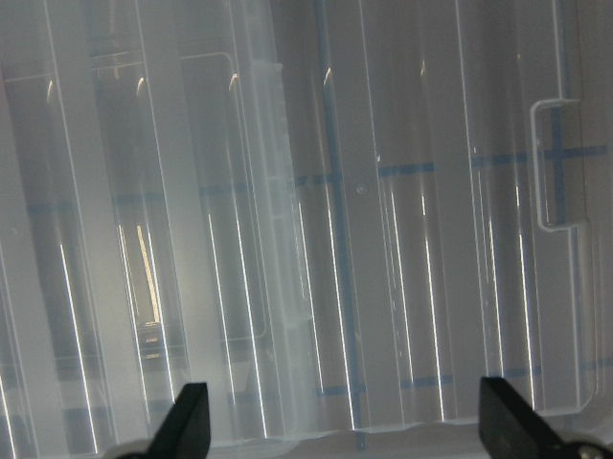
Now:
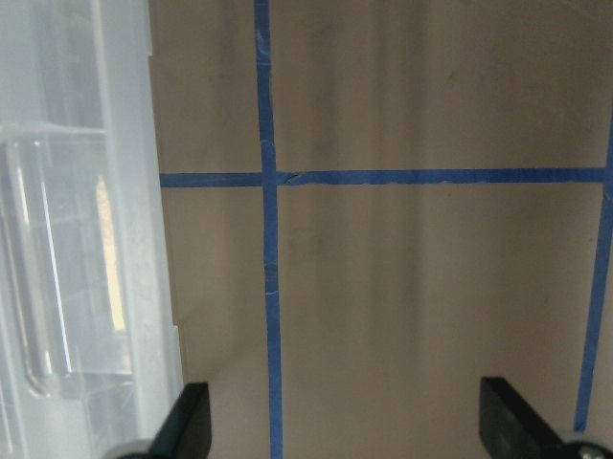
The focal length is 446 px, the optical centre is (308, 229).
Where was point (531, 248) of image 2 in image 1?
[512, 206]
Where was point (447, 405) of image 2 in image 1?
[471, 324]
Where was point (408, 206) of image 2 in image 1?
[429, 186]
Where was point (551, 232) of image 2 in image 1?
[524, 195]
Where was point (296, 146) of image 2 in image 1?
[353, 154]
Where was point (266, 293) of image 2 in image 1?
[340, 254]
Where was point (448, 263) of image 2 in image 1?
[460, 222]
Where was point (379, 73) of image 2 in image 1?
[402, 103]
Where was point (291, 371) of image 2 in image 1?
[361, 309]
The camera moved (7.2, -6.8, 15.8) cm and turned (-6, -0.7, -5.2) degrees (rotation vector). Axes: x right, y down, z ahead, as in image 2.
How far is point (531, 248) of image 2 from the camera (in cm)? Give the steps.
Same point in image 1: (512, 206)
Lens distortion: small
Corrected for the turn = (512, 206) rotated by (6, 0.7, 5.2) degrees = (524, 178)
Shift in y = 178 − 248 = -70 px
Pixels from centre = 178 − 229 = -51 px
Depth = (focal length × move down − pixels from centre × move ahead) / shift = (446 × (-6.8) − (-51) × 15.8) / (-70) = (-3032.8 − (-805.8)) / (-70) = -2227 / (-70) = 31.8 cm
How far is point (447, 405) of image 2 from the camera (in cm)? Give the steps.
Same point in image 1: (471, 324)
Lens distortion: small
Corrected for the turn = (471, 324) rotated by (6, 0.7, 5.2) degrees = (467, 291)
Shift in y = 291 − 405 = -114 px
Pixels from centre = 291 − 229 = 62 px
Depth = (focal length × move down − pixels from centre × move ahead) / shift = (446 × (-6.8) − 62 × 15.8) / (-114) = (-3032.8 − 979.6) / (-114) = -4012.4 / (-114) = 35.2 cm
